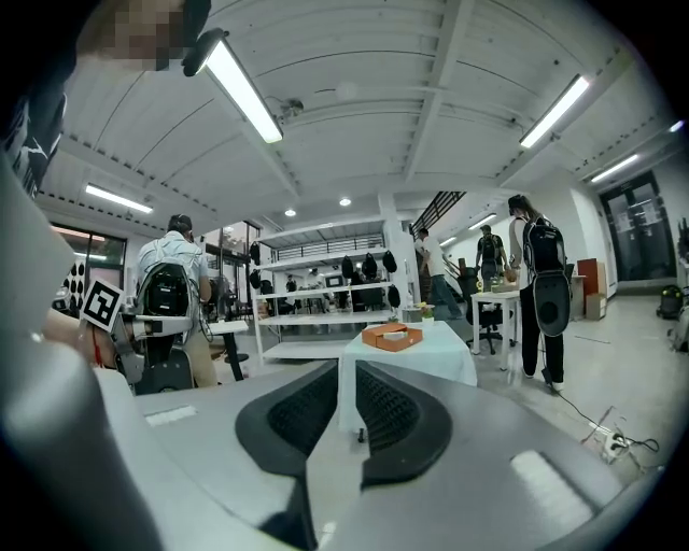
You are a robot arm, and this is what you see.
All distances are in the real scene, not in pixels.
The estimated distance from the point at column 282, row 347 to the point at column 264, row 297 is 0.88 metres.
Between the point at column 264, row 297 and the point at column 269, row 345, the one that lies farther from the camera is the point at column 269, row 345.
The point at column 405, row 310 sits 1.93 metres from the camera.
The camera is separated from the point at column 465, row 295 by 1.93 metres.
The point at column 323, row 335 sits 2.68 metres from the camera.
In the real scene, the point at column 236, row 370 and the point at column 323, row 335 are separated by 1.48 metres, point to point.
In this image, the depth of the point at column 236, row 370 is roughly 1.45 metres.
